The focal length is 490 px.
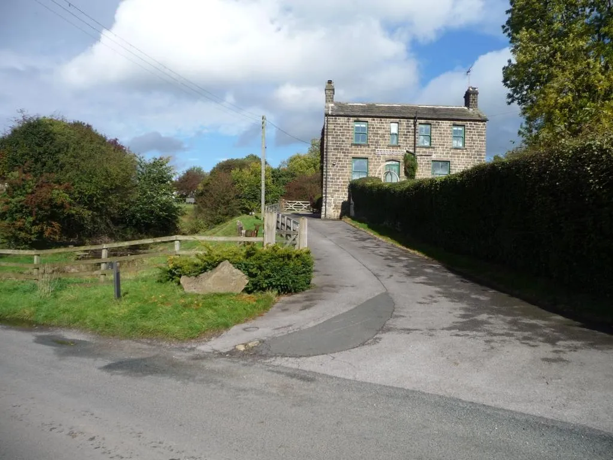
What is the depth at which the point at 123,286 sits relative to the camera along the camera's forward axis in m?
12.0

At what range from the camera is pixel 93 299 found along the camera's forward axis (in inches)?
424

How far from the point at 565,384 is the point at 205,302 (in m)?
6.38

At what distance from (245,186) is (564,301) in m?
41.3

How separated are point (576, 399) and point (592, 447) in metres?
1.16

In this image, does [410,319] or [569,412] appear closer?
[569,412]

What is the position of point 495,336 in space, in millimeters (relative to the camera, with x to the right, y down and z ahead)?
(3089, 1732, 8000)

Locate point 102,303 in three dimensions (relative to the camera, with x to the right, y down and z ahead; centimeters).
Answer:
(-426, 154, 1023)

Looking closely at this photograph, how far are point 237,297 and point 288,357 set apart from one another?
325cm

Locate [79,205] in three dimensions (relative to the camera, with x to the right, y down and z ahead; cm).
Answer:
(-1535, -164, 3316)

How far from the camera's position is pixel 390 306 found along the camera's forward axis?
10.2 meters

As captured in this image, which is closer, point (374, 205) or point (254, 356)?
point (254, 356)

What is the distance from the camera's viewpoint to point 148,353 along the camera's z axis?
302 inches

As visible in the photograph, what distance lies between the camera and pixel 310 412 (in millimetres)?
5211

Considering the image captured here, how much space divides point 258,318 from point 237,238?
3.85m

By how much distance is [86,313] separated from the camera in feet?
32.2

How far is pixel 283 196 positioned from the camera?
202ft

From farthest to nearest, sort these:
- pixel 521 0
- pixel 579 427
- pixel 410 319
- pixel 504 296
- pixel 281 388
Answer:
pixel 521 0
pixel 504 296
pixel 410 319
pixel 281 388
pixel 579 427

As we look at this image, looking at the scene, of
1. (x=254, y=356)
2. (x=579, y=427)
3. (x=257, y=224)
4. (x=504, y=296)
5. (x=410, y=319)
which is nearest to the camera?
(x=579, y=427)

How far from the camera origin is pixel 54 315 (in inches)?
401

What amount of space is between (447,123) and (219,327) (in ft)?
110

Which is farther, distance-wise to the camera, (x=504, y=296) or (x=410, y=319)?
(x=504, y=296)

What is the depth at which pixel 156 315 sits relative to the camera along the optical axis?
9094mm
